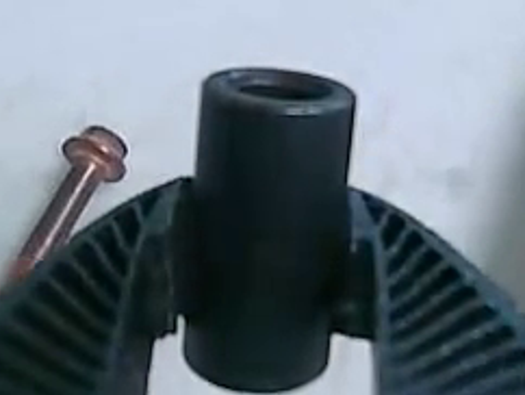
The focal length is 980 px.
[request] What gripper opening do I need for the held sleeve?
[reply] 2.0 cm.
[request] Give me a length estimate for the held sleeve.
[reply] 4.2 cm.
